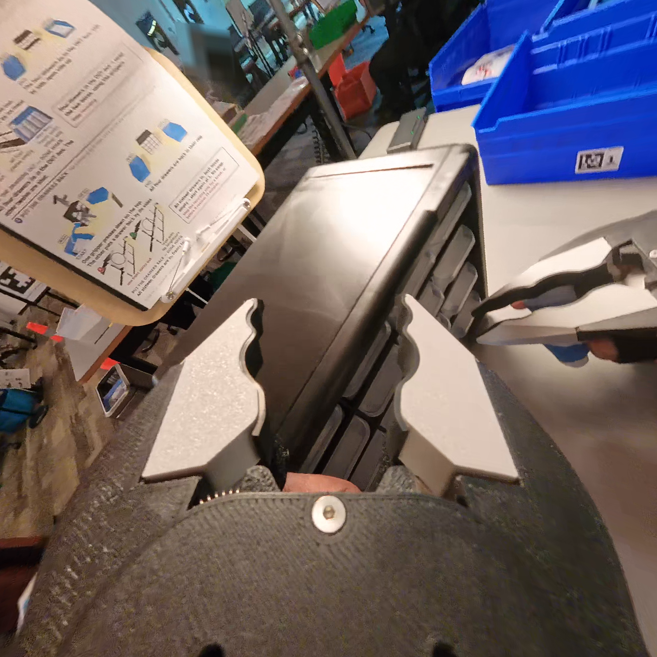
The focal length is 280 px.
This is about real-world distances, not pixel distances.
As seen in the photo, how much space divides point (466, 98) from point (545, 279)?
0.622m

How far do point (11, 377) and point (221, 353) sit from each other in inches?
173.17

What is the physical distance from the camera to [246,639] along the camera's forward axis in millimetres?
38

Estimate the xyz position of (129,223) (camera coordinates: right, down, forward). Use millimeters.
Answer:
(-277, -146, 385)

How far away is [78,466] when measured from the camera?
85.11 inches

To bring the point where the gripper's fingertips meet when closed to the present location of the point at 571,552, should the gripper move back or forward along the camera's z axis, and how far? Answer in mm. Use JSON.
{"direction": "back", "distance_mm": 104}

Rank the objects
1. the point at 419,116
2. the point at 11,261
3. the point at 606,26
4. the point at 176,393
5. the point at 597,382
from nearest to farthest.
1. the point at 176,393
2. the point at 597,382
3. the point at 11,261
4. the point at 606,26
5. the point at 419,116

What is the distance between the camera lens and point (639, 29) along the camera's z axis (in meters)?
0.360

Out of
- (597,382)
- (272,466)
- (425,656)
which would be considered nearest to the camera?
(425,656)

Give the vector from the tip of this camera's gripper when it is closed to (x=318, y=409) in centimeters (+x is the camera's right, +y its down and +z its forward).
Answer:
(-0.5, 5.8, -0.9)

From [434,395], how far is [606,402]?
28.2cm

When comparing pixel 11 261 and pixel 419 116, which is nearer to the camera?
pixel 11 261

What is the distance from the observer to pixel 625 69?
389mm

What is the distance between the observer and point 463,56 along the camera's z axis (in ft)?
2.169

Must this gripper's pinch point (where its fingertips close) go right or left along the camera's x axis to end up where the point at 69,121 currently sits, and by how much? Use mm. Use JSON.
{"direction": "left", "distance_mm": 316}

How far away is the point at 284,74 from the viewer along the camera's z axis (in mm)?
2067

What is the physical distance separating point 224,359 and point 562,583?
0.093 metres

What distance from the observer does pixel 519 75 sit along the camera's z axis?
42.8 centimetres

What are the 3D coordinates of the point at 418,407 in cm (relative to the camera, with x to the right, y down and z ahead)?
(2.5, 2.2, 7.5)

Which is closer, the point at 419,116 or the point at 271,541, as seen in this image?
the point at 271,541

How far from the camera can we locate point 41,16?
33.1 centimetres

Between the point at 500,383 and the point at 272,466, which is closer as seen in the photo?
the point at 500,383

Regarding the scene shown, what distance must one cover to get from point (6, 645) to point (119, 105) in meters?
2.833

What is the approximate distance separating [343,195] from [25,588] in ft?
8.932

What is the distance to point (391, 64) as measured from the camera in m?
1.977

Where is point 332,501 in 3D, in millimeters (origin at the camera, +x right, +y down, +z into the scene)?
(1, 33, 53)

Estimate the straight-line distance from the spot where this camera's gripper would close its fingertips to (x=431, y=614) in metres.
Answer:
0.127
